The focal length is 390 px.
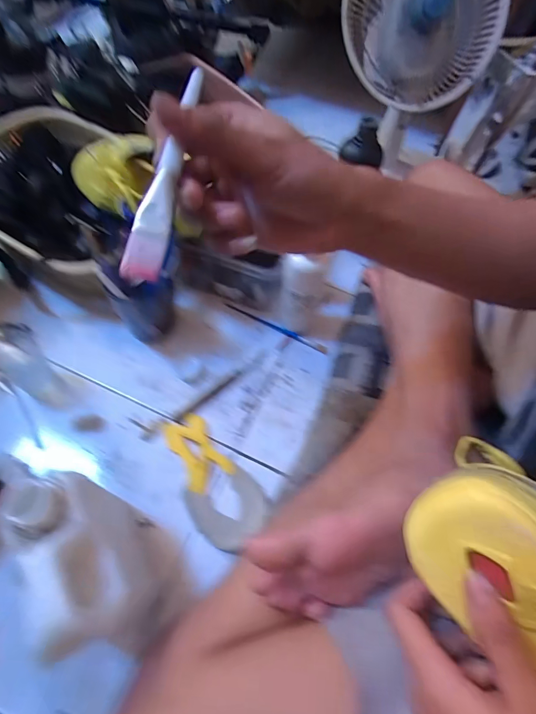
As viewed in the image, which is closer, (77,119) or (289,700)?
(289,700)

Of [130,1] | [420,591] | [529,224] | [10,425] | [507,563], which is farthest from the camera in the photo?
[130,1]

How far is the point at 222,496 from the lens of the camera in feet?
1.456

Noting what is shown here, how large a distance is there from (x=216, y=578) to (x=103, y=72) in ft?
2.559

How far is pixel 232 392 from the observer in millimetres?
509

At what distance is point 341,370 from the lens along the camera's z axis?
495 millimetres

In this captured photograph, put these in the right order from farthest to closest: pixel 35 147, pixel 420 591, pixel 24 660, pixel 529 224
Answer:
pixel 35 147 → pixel 24 660 → pixel 529 224 → pixel 420 591

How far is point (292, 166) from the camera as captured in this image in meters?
0.213

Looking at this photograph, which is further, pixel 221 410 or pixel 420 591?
pixel 221 410

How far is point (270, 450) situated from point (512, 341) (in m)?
0.304

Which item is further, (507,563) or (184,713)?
(184,713)

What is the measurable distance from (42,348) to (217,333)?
238mm

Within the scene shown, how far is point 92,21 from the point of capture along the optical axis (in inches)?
36.91

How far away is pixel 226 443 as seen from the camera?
0.478m

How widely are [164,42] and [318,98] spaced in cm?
35.2

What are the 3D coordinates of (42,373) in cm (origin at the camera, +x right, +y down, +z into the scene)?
(-29.4, 2.1, 50.4)

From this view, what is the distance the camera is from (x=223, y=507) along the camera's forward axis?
1.439 ft

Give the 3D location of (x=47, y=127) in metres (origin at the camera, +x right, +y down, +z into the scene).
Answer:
(-0.369, -0.382, 0.643)

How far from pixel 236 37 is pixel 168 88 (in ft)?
0.614

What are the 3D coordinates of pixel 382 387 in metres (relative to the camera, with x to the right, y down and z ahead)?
(0.144, 0.039, 0.485)

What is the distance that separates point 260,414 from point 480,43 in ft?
2.045

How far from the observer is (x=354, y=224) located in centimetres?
24.8

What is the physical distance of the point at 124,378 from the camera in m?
0.517
